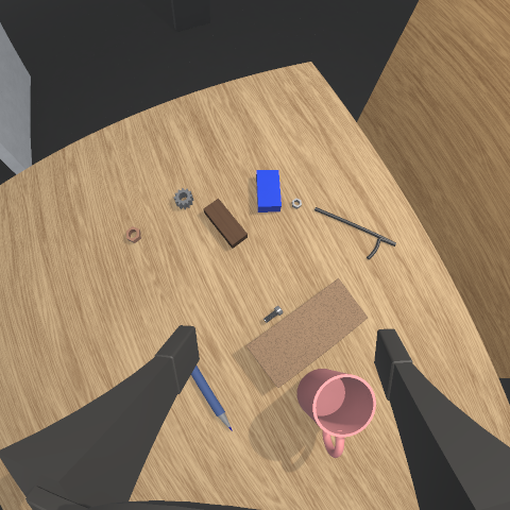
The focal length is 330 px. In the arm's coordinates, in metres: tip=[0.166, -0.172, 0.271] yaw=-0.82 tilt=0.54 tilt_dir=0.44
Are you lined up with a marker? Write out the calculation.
Marker: at (209, 396)
Spot straight below the gripper: (261, 347)
Gap right in the picture ≈ -0.064 m
Gap up in the picture ≈ -0.065 m
Picture right, in the arm's axes = (cos(yaw), sin(yaw)) = (cos(-0.82), sin(-0.82)) = (0.682, -0.731)
Picture up, in the arm's axes = (-sin(yaw), cos(yaw)) = (0.731, 0.682)
Move = gap right * picture right + gap up * picture up = -0.064 * (0.682, -0.731) + (-0.065) * (0.731, 0.682) = (-0.091, 0.002) m
Goal = tip + move = (0.166, -0.172) + (-0.091, 0.002) = (0.075, -0.170) m
Length of the move = sqrt((-0.091)^2 + 0.002^2) = 0.091 m
Lined up (within 0.02 m)? 0.091 >= 0.02, so no
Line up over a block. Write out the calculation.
Block: at (225, 223)
Spot straight below the gripper: (261, 347)
Gap right in the picture ≈ -0.054 m
Gap up in the picture ≈ 0.161 m
Picture right, in the arm's axes = (cos(yaw), sin(yaw)) = (cos(-0.82), sin(-0.82)) = (0.682, -0.731)
Picture up, in the arm's axes = (-sin(yaw), cos(yaw)) = (0.731, 0.682)
Move = gap right * picture right + gap up * picture up = -0.054 * (0.682, -0.731) + 0.161 * (0.731, 0.682) = (0.081, 0.149) m
Goal = tip + move = (0.166, -0.172) + (0.081, 0.149) = (0.247, -0.023) m
Length of the move = sqrt(0.081^2 + 0.149^2) = 0.170 m
Lined up already (within 0.02 m)? 0.170 >= 0.02, so no
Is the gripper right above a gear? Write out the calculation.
Gear: at (185, 202)
Spot straight below the gripper: (261, 347)
Gap right in the picture ≈ -0.113 m
Gap up in the picture ≈ 0.191 m
Picture right, in the arm's axes = (cos(yaw), sin(yaw)) = (cos(-0.82), sin(-0.82)) = (0.682, -0.731)
Picture up, in the arm's axes = (-sin(yaw), cos(yaw)) = (0.731, 0.682)
Move = gap right * picture right + gap up * picture up = -0.113 * (0.682, -0.731) + 0.191 * (0.731, 0.682) = (0.063, 0.213) m
Goal = tip + move = (0.166, -0.172) + (0.063, 0.213) = (0.229, 0.041) m
Length of the move = sqrt(0.063^2 + 0.213^2) = 0.222 m
Lined up (within 0.02 m)? 0.222 >= 0.02, so no
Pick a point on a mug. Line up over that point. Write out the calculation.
Mug: at (337, 405)
Spot straight below the gripper: (261, 347)
Gap right in the picture ≈ 0.102 m
Gap up in the picture ≈ -0.077 m
Picture right, in the arm's axes = (cos(yaw), sin(yaw)) = (cos(-0.82), sin(-0.82)) = (0.682, -0.731)
Picture up, in the arm's axes = (-sin(yaw), cos(yaw)) = (0.731, 0.682)
Move = gap right * picture right + gap up * picture up = 0.102 * (0.682, -0.731) + (-0.077) * (0.731, 0.682) = (0.013, -0.127) m
Goal = tip + move = (0.166, -0.172) + (0.013, -0.127) = (0.179, -0.299) m
Length of the move = sqrt(0.013^2 + (-0.127)^2) = 0.128 m
Lined up already (within 0.02 m)? 0.128 >= 0.02, so no
